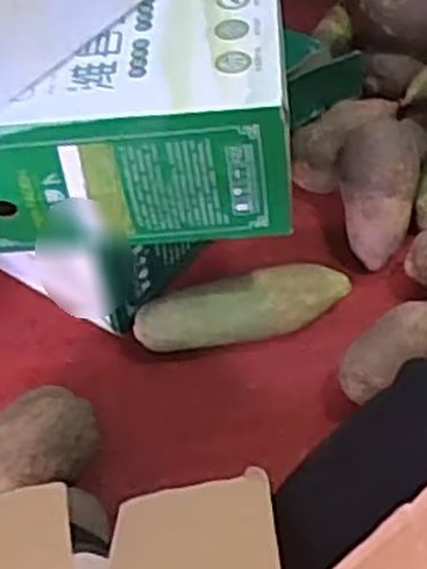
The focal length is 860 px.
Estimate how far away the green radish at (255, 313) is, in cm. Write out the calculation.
Edge pixels: (133, 335), (350, 281)
Physical size ≈ 20.2 cm
Size in pixels = √((350 - 133)² + (335 - 281)²) = 224 px
Distance from the camera = focal length × physical size / size in pixels = 860 × 20.2 / 224 = 77.6 cm
